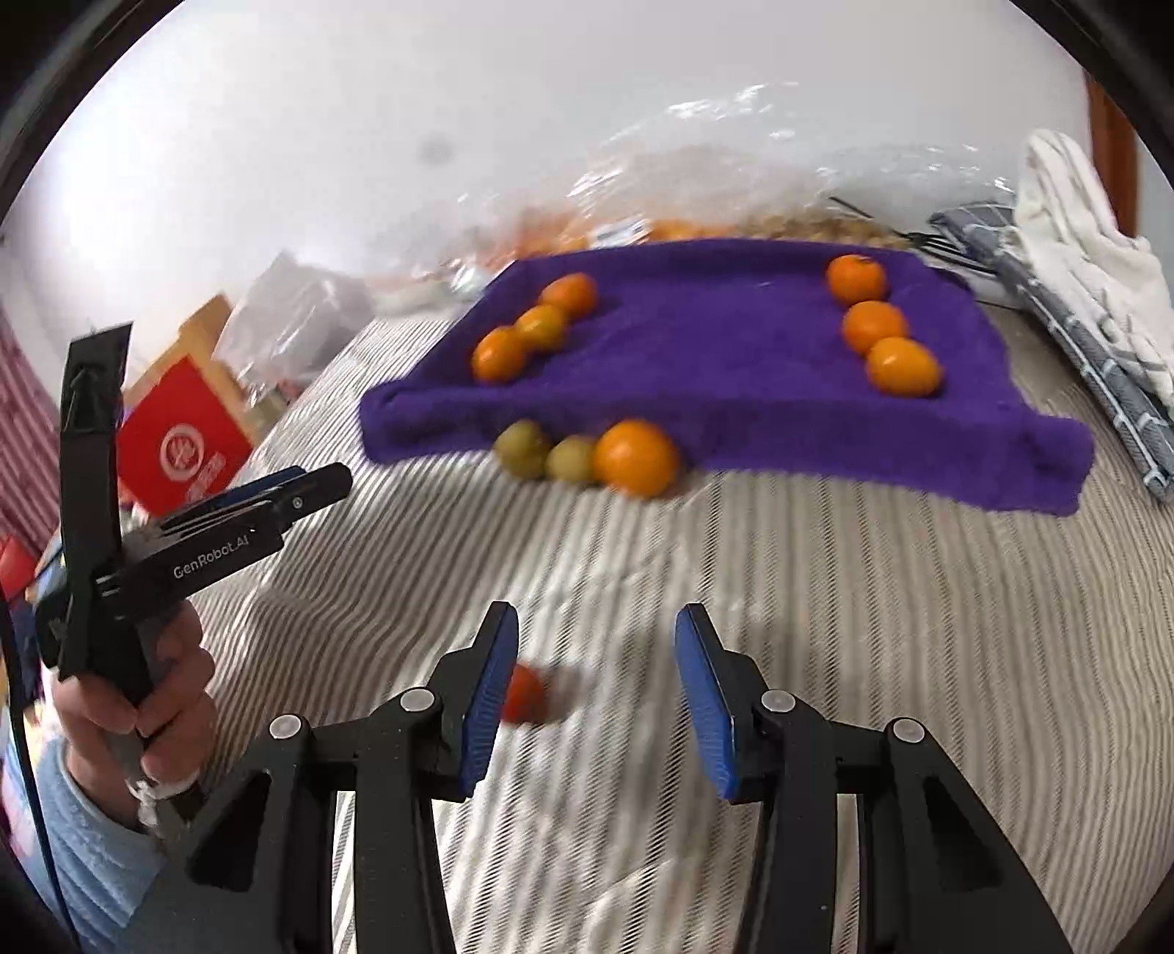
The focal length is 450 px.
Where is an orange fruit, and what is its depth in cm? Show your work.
Pixel: (637, 459)
Edges: (599, 439), (677, 478)
Size in pixels = sqrt((677 - 599)^2 + (478 - 439)^2) = 87 px
Real size ≈ 3.6 cm
Distance from the camera = focal length * real size / size in pixels = 450 * 3.6 / 87 = 18.6 cm
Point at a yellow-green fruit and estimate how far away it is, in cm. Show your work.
Pixel: (523, 448)
Edges: (508, 428), (541, 477)
Size in pixels = sqrt((541 - 508)^2 + (477 - 428)^2) = 59 px
Real size ≈ 2.8 cm
Distance from the camera = focal length * real size / size in pixels = 450 * 2.8 / 59 = 21.4 cm
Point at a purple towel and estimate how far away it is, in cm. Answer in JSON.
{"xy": [715, 339], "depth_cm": 25.9}
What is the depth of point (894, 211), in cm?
28.9
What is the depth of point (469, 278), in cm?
38.7
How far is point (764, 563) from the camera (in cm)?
16.0
